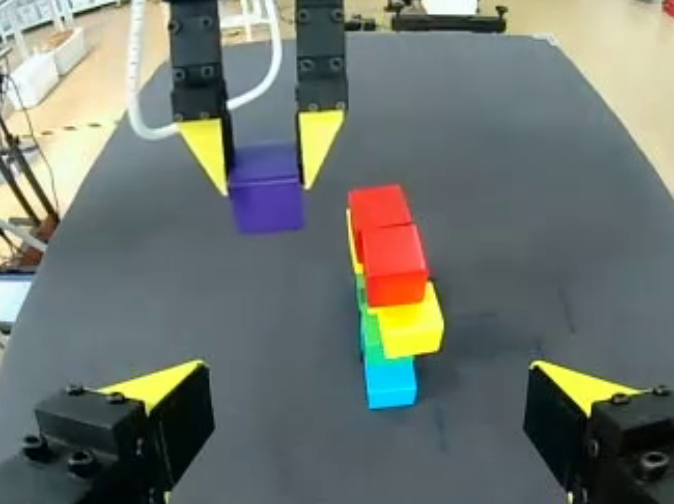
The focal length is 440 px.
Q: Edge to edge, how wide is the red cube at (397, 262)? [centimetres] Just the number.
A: 2.9
